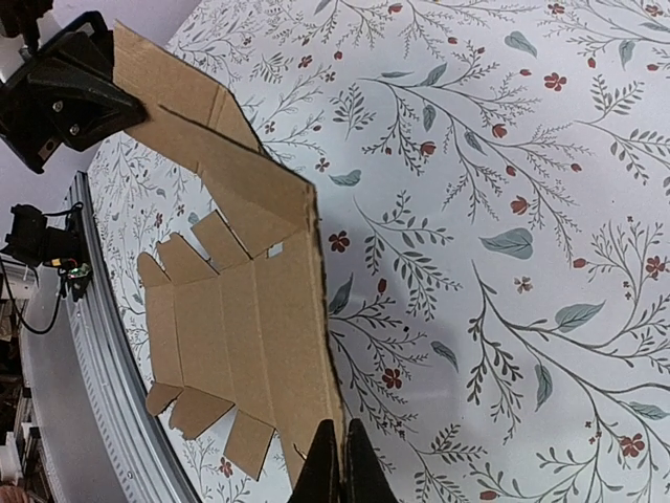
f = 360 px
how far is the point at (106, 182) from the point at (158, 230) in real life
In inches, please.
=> 9.5 in
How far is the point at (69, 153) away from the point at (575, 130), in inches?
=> 33.2 in
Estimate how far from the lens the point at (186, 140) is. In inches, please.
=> 6.6 in
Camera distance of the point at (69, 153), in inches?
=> 23.5 in
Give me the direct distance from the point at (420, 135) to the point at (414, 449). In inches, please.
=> 8.6 in
